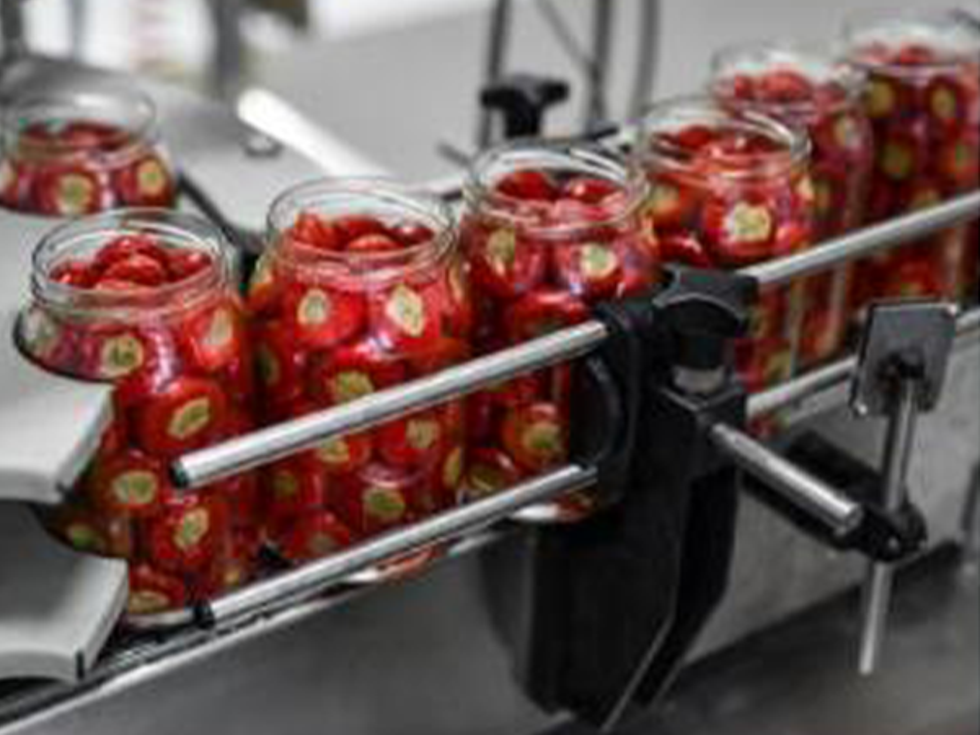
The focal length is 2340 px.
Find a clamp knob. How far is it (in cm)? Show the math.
Location: (703, 316)
Edge pixels: (688, 370), (716, 271)
Size in pixels = √((716 - 688)² + (370 - 271)²) = 103 px
Actual size ≈ 3.6 cm
Depth = focal length × actual size / size in pixels = 2340 × 3.6 / 103 = 81.8 cm
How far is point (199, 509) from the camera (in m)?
0.831
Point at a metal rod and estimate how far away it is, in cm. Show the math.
Location: (385, 406)
Edge pixels: (173, 475), (607, 331)
Size in pixels = √((607 - 173)² + (475 - 331)²) = 457 px
Actual size ≈ 15.2 cm
Depth = focal length × actual size / size in pixels = 2340 × 15.2 / 457 = 77.8 cm
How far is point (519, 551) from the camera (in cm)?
93.5
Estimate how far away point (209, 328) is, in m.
0.815
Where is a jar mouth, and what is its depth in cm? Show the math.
Location: (111, 232)
Edge pixels: (33, 269), (233, 253)
Size in pixels = √((233 - 33)² + (269 - 253)²) = 201 px
Actual size ≈ 7.2 cm
Depth = focal length × actual size / size in pixels = 2340 × 7.2 / 201 = 83.8 cm
